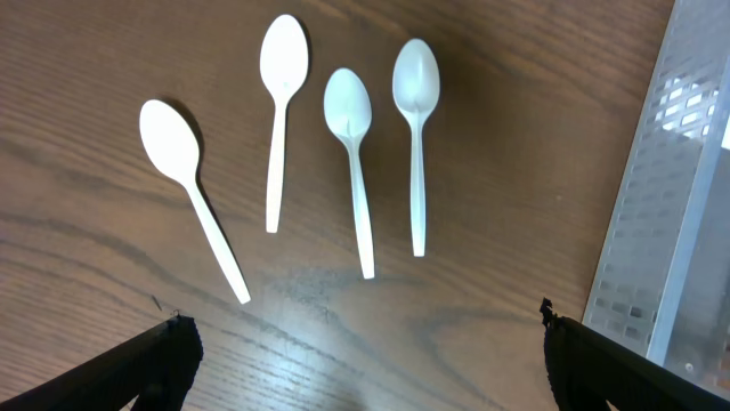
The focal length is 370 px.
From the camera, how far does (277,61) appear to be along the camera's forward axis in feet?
0.956

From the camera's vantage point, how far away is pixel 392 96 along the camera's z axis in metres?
0.299

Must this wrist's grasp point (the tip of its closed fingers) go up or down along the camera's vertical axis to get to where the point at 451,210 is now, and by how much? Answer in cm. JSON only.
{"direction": "up", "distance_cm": 3.0}

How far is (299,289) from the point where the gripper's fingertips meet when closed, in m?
0.201

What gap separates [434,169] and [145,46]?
25.3cm

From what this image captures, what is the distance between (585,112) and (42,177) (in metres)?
0.438

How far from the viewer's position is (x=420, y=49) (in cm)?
29.2

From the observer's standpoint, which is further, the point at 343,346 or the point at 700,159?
the point at 343,346

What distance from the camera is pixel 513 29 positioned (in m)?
0.307

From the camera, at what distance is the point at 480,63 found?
304 millimetres

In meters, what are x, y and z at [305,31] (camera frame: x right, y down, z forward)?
(-0.052, -0.143, 0.301)

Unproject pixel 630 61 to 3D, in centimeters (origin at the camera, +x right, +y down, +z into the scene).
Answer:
(22.0, -12.2, 30.8)

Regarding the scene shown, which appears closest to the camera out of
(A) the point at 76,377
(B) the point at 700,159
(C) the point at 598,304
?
(A) the point at 76,377

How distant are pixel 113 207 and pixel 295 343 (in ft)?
0.581

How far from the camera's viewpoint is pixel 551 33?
30.7cm

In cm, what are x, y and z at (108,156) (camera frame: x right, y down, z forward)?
(-20.4, -3.9, 28.9)

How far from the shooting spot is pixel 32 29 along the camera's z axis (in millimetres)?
294

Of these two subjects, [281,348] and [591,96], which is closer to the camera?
[281,348]

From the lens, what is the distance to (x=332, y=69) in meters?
0.299

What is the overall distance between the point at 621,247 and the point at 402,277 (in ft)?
0.542

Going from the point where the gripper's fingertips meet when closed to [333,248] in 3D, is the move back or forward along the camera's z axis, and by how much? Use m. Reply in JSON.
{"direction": "forward", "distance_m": 0.194}

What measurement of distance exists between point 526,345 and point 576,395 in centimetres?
23.1

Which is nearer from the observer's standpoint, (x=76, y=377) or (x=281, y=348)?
(x=76, y=377)

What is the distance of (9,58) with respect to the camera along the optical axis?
29.1 cm

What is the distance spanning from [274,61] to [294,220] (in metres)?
0.127

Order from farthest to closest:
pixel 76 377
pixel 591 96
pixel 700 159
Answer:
pixel 591 96 > pixel 700 159 > pixel 76 377

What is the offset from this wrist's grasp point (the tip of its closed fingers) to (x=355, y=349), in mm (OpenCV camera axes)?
(-9, 77, 190)
